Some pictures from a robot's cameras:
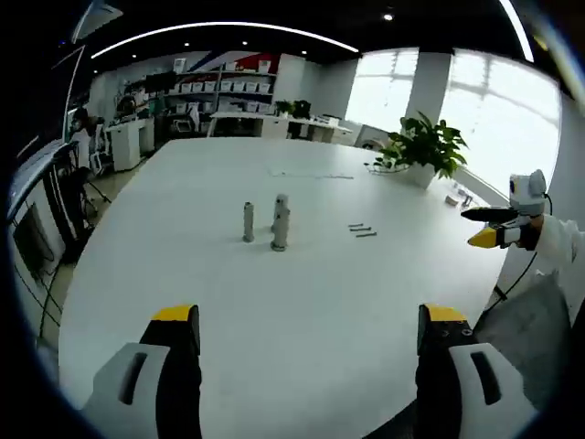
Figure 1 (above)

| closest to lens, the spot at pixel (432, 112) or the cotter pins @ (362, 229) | The cotter pins @ (362, 229) |
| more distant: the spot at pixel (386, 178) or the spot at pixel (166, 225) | The spot at pixel (386, 178) |
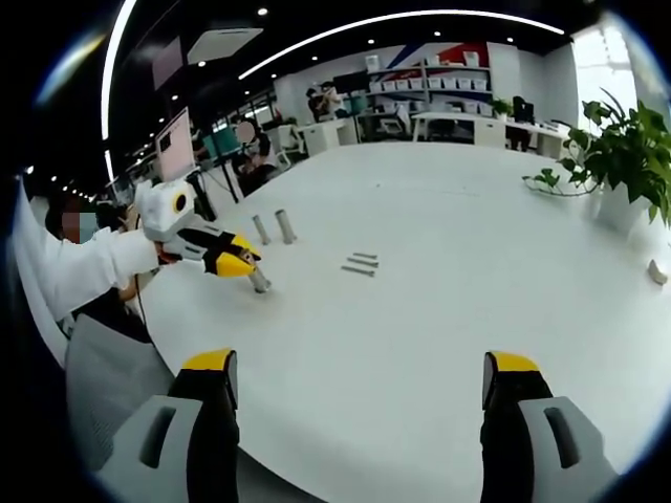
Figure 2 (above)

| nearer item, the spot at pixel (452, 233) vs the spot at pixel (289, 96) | The spot at pixel (452, 233) |
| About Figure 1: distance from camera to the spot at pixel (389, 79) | 2995 mm |
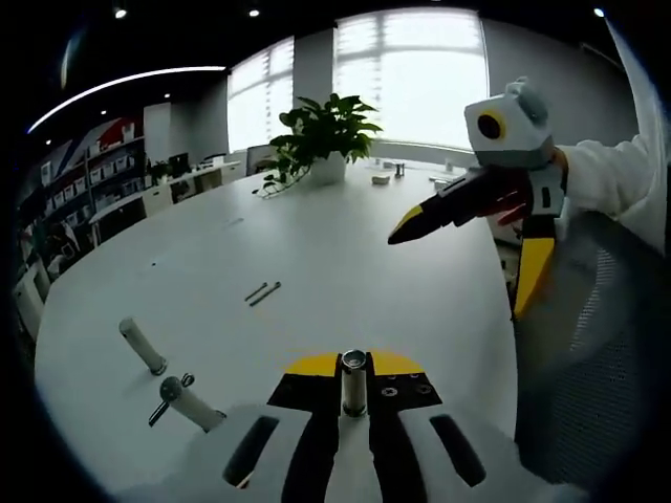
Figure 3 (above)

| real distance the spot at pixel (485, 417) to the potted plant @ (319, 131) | 849 mm |
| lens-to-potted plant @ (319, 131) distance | 702 mm |
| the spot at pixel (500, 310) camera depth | 226 mm |
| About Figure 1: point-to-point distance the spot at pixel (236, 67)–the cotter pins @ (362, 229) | 5448 mm |
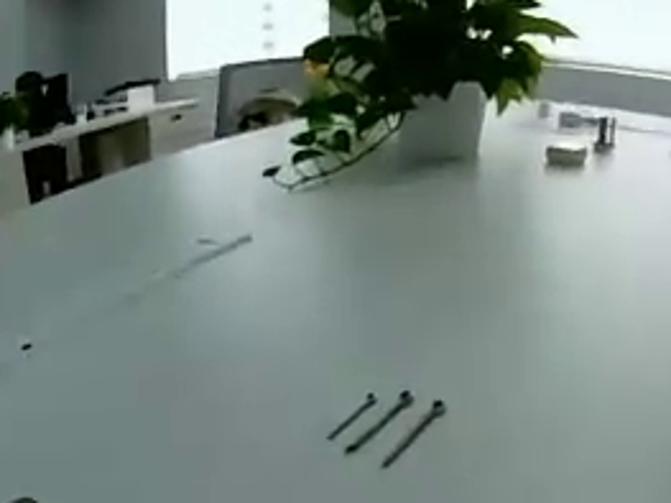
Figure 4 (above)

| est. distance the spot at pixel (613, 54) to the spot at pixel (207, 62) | 2826 mm |
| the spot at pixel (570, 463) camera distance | 216 mm |
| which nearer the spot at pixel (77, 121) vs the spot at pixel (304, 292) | The spot at pixel (304, 292) |
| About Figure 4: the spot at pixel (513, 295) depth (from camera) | 383 mm |
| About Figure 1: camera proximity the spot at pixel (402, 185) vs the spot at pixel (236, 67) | The spot at pixel (402, 185) |
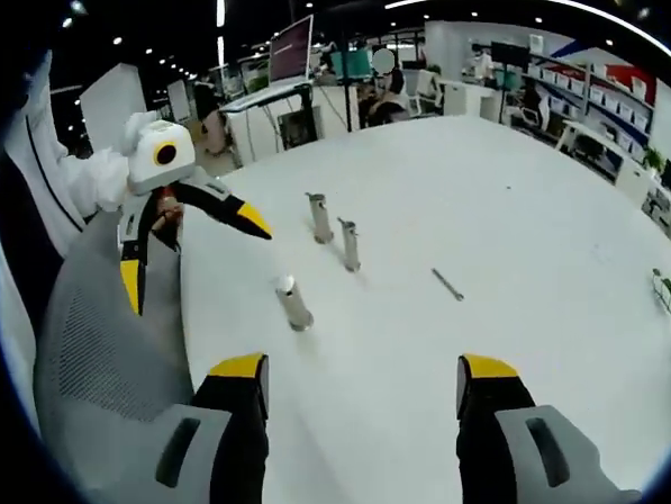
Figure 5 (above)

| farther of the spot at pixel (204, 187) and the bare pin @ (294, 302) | The spot at pixel (204, 187) |
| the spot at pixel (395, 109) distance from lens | 2109 mm |
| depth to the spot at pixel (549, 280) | 214 mm |
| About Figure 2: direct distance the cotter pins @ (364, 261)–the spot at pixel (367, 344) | 139 mm |
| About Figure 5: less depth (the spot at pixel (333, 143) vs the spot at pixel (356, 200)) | The spot at pixel (356, 200) |
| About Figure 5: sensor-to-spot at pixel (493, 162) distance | 456 mm |
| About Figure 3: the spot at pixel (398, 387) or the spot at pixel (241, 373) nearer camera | The spot at pixel (398, 387) |
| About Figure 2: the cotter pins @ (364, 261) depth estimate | 334 mm |
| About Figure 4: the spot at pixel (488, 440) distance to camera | 239 mm |
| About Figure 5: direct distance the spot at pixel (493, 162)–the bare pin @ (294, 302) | 556 mm |
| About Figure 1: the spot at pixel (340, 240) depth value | 480 mm |
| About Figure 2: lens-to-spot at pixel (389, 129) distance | 3814 mm |
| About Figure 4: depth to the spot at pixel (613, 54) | 2079 mm |
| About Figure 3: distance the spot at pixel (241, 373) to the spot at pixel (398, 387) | 158 mm |
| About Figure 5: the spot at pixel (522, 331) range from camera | 182 mm |
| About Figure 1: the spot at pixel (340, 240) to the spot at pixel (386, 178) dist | 761 mm |
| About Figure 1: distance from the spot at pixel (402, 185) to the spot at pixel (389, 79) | 3695 mm |
